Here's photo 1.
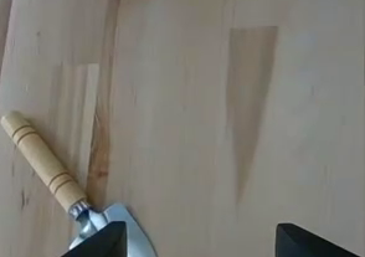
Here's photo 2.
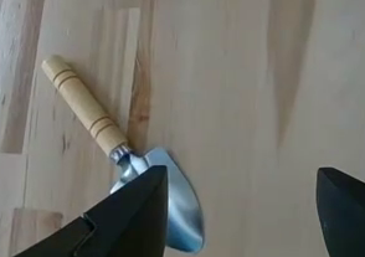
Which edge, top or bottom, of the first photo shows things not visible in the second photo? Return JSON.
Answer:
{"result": "top"}
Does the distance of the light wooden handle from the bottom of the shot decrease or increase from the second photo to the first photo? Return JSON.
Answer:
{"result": "decrease"}
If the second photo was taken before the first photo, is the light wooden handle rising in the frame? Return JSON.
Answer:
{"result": "no"}
